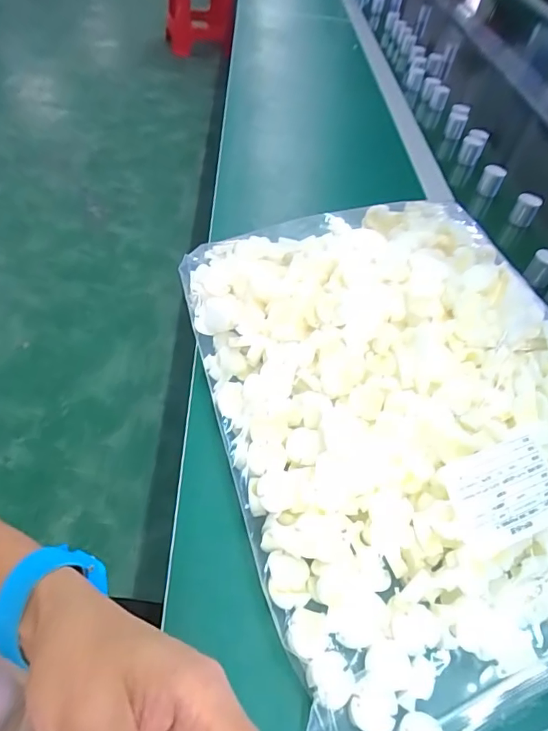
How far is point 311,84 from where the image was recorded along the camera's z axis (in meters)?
0.875

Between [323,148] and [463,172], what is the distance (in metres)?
0.239

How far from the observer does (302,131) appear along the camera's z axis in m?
0.825

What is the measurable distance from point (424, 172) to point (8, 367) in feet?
3.995

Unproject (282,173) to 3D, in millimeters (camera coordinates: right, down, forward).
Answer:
(11, -269, 675)

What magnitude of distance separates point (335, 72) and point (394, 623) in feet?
2.929

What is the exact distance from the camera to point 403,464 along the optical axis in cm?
32.6

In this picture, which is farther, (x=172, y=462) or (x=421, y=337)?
(x=172, y=462)

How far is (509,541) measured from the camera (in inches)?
11.91

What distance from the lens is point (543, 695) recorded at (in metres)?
0.285

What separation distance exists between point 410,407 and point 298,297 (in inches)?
5.42

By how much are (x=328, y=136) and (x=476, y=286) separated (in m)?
0.529

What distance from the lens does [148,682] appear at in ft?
0.558

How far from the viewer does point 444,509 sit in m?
0.306

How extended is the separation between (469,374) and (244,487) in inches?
7.97

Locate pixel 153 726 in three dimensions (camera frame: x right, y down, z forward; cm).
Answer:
(-4.2, 12.5, 16.7)

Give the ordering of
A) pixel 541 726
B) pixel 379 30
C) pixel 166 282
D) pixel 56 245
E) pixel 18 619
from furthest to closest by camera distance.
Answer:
pixel 56 245
pixel 166 282
pixel 379 30
pixel 541 726
pixel 18 619

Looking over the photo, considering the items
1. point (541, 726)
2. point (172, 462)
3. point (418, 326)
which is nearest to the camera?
point (541, 726)

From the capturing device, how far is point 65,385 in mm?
1385

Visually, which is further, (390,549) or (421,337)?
(421,337)

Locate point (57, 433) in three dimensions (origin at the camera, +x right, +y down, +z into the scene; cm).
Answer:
(-56.5, 17.7, 125.9)

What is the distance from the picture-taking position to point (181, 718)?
0.537ft

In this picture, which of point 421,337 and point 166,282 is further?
point 166,282
